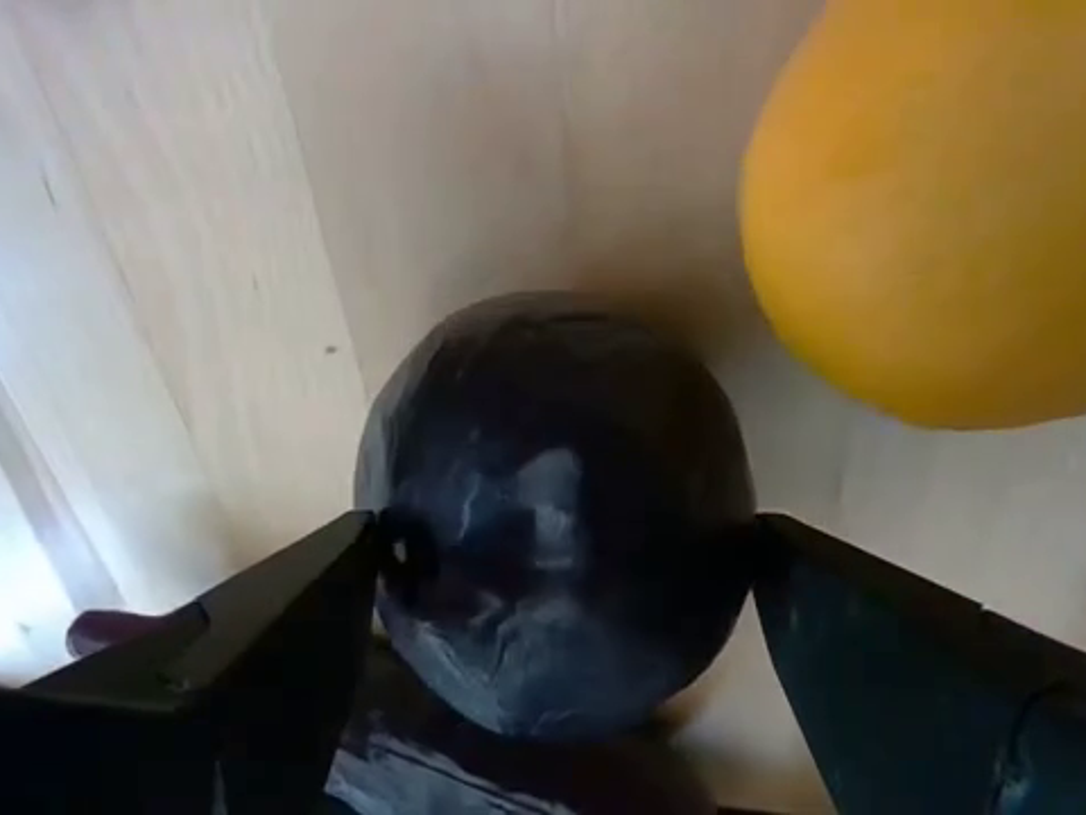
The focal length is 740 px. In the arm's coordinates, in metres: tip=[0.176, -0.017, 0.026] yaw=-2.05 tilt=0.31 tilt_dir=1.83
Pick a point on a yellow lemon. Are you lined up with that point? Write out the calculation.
Yellow lemon: pixel (998, 204)
Where the gripper would land: (574, 542)
Offset right in the image ≈ 0.039 m
Offset up in the image ≈ 0.054 m
Image right, in the arm's axes = (cos(yaw), sin(yaw)) = (cos(-2.05), sin(-2.05)) = (-0.461, -0.887)
Image up, in the arm's axes = (-sin(yaw), cos(yaw)) = (0.887, -0.461)
Move = offset right · image right + offset up · image up = 0.039 · (-0.461, -0.887) + 0.054 · (0.887, -0.461) = (0.030, -0.059) m
New position = tip + move = (0.176, -0.017) + (0.030, -0.059) = (0.206, -0.076) m
Length of the move = √(0.030² + (-0.059)²) = 0.066 m
Lined up (within 0.02 m)? 0.066 ≥ 0.02, so no
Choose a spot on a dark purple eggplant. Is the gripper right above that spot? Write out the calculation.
Dark purple eggplant: pixel (557, 530)
Where the gripper would land: (574, 542)
Offset right in the image ≈ 0.000 m
Offset up in the image ≈ 0.016 m
Image right, in the arm's axes = (cos(yaw), sin(yaw)) = (cos(-2.05), sin(-2.05)) = (-0.461, -0.887)
Image up, in the arm's axes = (-sin(yaw), cos(yaw)) = (0.887, -0.461)
Move = offset right · image right + offset up · image up = 0.000 · (-0.461, -0.887) + 0.016 · (0.887, -0.461) = (0.014, -0.007) m
New position = tip + move = (0.176, -0.017) + (0.014, -0.007) = (0.190, -0.024) m
Length of the move = √(0.014² + (-0.007)²) = 0.016 m
Lined up (within 0.02 m)? 0.016 < 0.02, so yes
